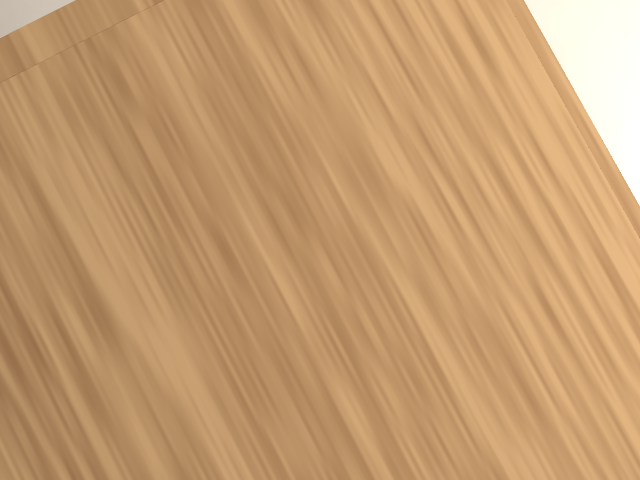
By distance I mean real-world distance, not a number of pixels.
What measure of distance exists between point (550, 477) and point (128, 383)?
0.10 meters

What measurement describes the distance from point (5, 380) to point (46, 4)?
529 millimetres

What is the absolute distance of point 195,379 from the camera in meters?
0.27

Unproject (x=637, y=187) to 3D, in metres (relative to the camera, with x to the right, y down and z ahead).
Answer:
(0.211, -0.035, 0.733)

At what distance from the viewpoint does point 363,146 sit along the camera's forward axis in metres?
0.27

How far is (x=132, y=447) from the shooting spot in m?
0.27

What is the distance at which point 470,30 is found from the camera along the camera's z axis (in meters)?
0.28

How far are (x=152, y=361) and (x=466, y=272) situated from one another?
0.261 feet

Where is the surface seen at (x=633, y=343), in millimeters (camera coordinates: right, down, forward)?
(76, 25, 268)

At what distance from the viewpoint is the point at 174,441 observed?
0.27 m

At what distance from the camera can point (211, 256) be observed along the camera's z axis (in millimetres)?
270

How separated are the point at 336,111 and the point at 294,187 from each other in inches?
0.86

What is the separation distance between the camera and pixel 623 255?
271mm

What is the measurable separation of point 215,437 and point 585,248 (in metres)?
0.10

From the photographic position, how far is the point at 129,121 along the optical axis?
0.27 m

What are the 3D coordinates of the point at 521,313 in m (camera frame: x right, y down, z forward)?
(0.049, 0.018, 0.269)

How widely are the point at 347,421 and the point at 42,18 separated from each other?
12.6 centimetres

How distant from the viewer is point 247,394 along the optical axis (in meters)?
0.27
